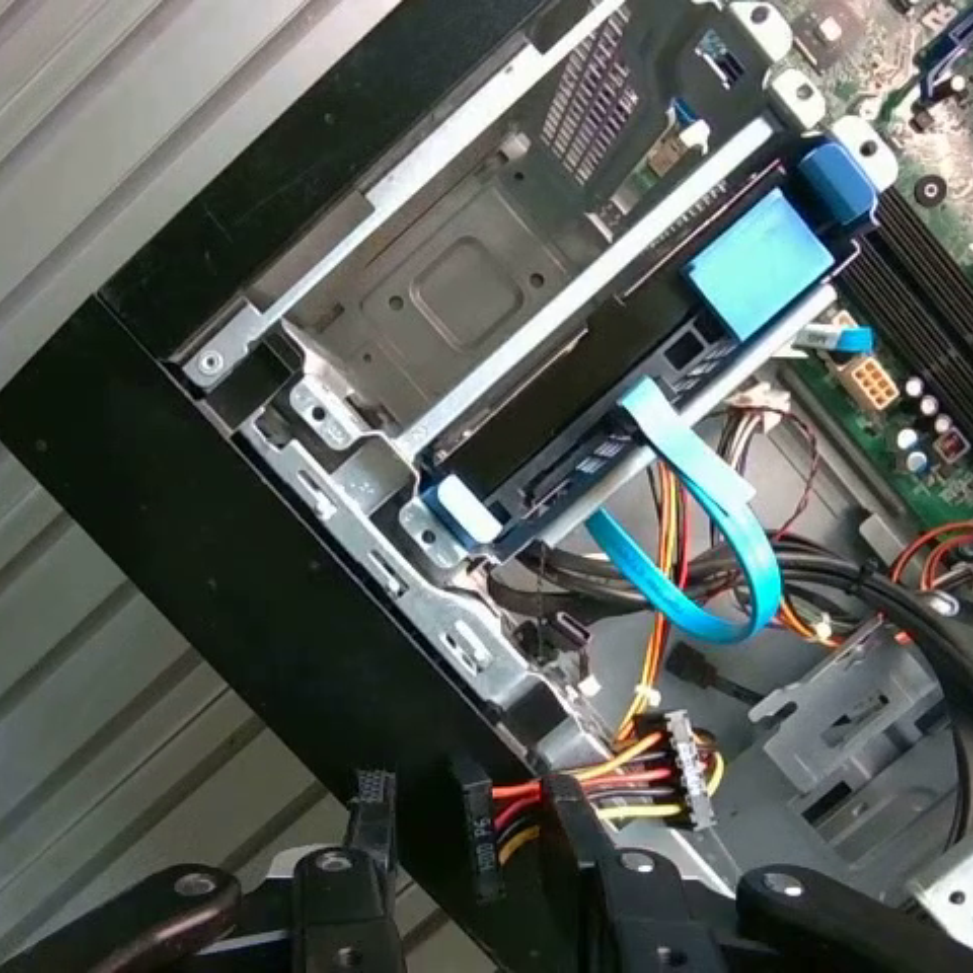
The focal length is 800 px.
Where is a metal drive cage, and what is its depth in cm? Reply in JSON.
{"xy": [469, 305], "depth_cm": 32.5}
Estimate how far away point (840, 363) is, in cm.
30.1
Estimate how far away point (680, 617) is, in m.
0.216
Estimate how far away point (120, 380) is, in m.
0.158
